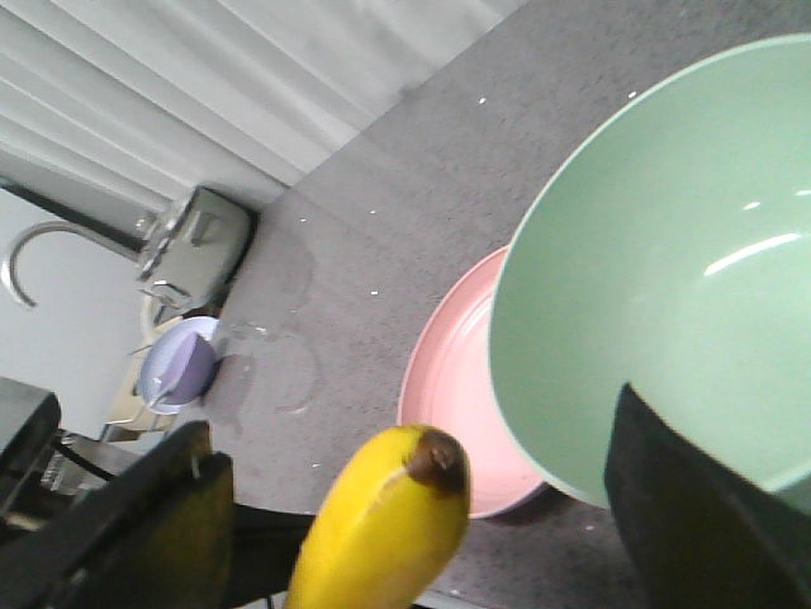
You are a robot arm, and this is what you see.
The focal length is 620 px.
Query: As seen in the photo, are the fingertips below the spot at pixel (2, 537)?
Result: No.
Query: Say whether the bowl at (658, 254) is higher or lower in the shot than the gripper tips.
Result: In the shot, the bowl at (658, 254) appears higher than the gripper tips.
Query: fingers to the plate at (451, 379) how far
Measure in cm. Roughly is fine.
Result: 37 centimeters, roughly.
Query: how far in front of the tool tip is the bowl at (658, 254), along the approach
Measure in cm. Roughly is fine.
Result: About 21 centimeters.
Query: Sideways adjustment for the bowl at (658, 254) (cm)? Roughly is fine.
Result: 13 centimeters right to line up with the bowl at (658, 254).
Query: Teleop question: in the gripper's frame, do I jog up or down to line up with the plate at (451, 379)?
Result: In the end effector's frame, pointing straight at the plate at (451, 379) requires the gripper to move down.
